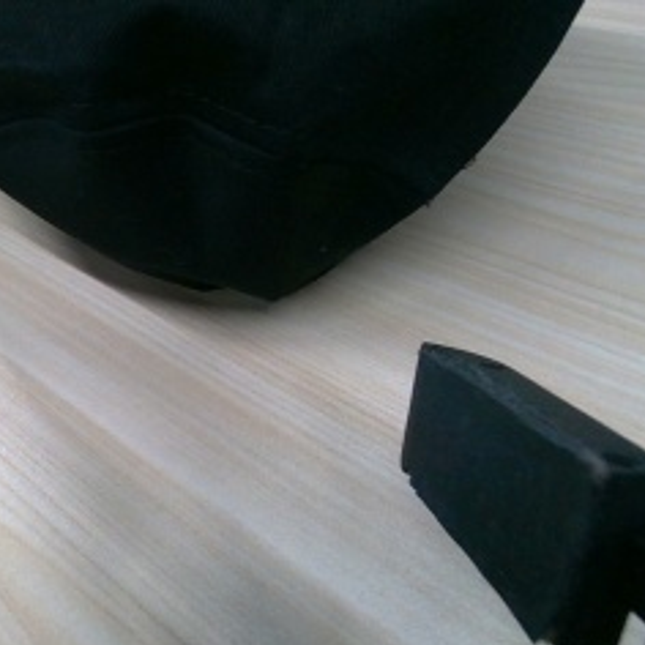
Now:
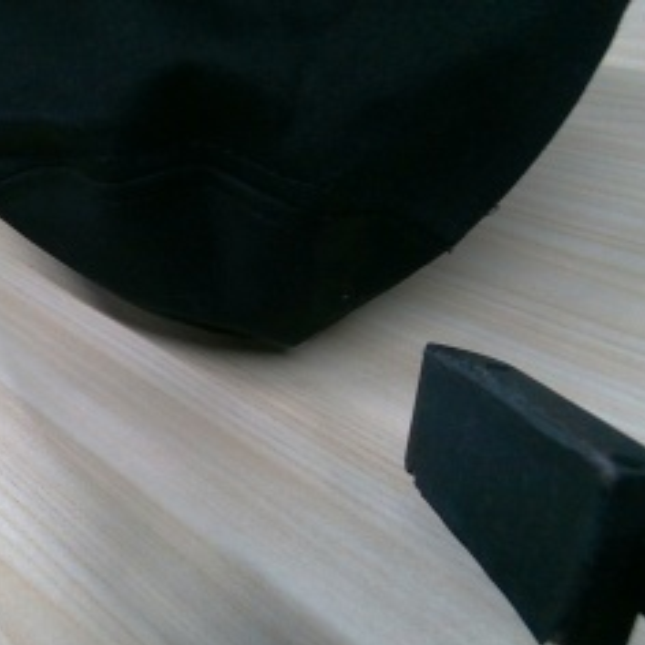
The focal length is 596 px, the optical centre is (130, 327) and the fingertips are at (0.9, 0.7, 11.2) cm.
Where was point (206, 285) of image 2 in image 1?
[184, 238]
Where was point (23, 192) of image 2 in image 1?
[2, 146]
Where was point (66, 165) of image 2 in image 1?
[45, 116]
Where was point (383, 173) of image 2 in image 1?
[361, 123]
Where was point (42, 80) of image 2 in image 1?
[18, 28]
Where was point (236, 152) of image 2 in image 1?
[212, 100]
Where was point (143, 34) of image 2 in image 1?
out of view
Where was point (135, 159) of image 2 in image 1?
[112, 108]
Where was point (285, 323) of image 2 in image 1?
[264, 278]
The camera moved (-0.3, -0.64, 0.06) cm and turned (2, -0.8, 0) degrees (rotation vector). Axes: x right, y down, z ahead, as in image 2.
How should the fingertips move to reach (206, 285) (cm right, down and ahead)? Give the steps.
Same point in image 1: (184, 238)
Lens distortion: small
Corrected for the turn = (184, 238) rotated by (-2, 0.8, 0) degrees = (192, 259)
Parallax in y = 259 − 285 = -26 px
Pixels from centre = 259 − 327 = -68 px
Depth = (focal length × move down − pixels from centre × move ahead) / parallax = (596 × (-0.64) − (-68) × 0.06) / (-26) = (-381.44 − (-4.08)) / (-26) = -377.36 / (-26) = 14.5 cm
Right of the camera = (x − centre x) × depth / focal length = (206 − 130) × 14.5 / 596 = 1.8 cm
Down from the camera = (y − centre y) × depth / focal length = (285 − 327) × 14.5 / 596 = -1.0 cm
Offset = (right, down, depth) − fingertips = (1.8, -1.0, 14.5) − (0.9, 0.7, 11.2) = (0.9, -1.7, 3.3) cm
If I closed now, would that point be between the fingertips? no
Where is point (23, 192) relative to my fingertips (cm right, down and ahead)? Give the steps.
Same point in image 1: (2, 146)
Lens distortion: small
Corrected for the turn = (2, 146) rotated by (-2, 0.8, 0) degrees = (12, 169)
Parallax in y = 169 − 192 = -23 px
Pixels from centre = 169 − 327 = -158 px
Depth = (focal length × move down − pixels from centre × move ahead) / parallax = (596 × (-0.64) − (-158) × 0.06) / (-23) = (-381.44 − (-9.48)) / (-23) = -371.96 / (-23) = 16.2 cm
Right of the camera = (x − centre x) × depth / focal length = (23 − 130) × 16.2 / 596 = -2.9 cm
Down from the camera = (y − centre y) × depth / focal length = (192 − 327) × 16.2 / 596 = -3.7 cm
Offset = (right, down, depth) − fingertips = (-2.9, -3.7, 16.2) − (0.9, 0.7, 11.2) = (-3.8, -4.4, 5.0) cm
If I closed now, would that point be between the fingertips? no
